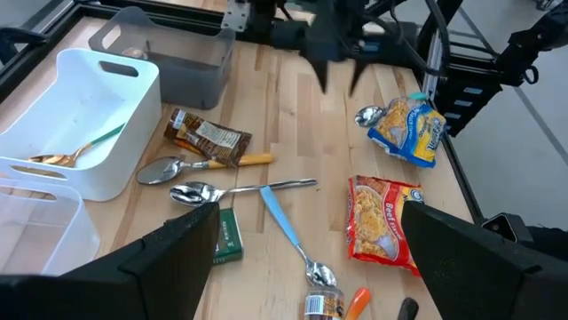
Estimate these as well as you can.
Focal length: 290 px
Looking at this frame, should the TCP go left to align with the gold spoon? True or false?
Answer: True.
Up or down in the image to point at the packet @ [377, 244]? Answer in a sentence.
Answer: It has to go down to point at the packet @ [377, 244].
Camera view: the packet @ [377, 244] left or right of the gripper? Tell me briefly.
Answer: My answer: right.
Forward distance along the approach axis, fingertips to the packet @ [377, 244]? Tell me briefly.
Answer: Roughly 196 mm ahead of the tips.
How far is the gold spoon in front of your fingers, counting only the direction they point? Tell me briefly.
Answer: 254 mm more.
